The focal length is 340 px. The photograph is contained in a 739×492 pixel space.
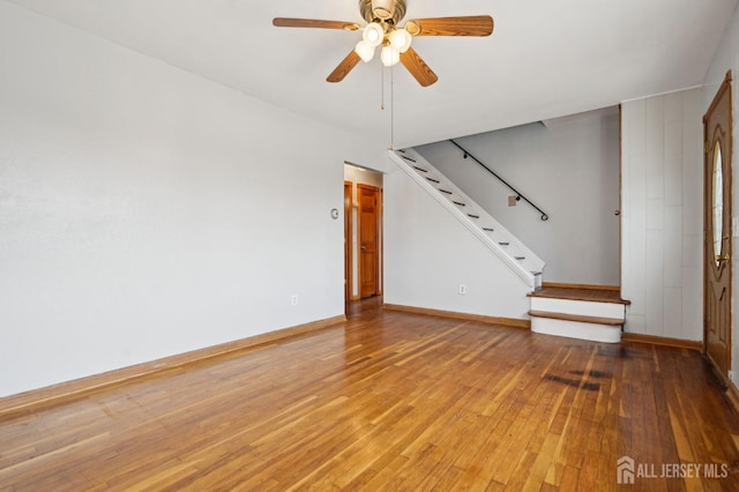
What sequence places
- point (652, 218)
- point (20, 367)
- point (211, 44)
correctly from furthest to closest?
1. point (652, 218)
2. point (211, 44)
3. point (20, 367)

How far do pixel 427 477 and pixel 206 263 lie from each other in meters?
2.65

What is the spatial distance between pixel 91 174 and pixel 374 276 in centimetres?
523

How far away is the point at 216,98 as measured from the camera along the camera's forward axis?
131 inches

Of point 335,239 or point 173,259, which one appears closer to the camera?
point 173,259

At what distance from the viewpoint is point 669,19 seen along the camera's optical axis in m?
2.36

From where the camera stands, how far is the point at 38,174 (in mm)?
2336

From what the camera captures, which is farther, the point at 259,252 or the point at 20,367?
the point at 259,252

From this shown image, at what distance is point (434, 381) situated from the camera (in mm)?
2635

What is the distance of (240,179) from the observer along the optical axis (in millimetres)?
3527

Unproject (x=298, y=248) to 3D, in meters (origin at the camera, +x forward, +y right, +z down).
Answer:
(4.17, -0.87, 0.04)

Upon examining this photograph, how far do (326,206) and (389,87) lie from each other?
175 centimetres

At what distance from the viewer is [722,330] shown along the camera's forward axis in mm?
2658

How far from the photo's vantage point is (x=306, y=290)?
426 centimetres

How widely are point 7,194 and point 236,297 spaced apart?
1828 millimetres

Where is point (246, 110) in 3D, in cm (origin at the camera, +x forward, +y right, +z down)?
(358, -130, -143)

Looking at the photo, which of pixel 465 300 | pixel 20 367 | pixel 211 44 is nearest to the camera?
pixel 20 367

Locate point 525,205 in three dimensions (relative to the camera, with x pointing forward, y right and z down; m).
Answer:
(5.46, 2.52, -0.66)

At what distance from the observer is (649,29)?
2477 mm

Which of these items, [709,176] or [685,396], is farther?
[709,176]

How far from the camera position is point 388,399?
233cm

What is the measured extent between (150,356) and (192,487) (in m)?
1.74

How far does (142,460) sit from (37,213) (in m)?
1.84
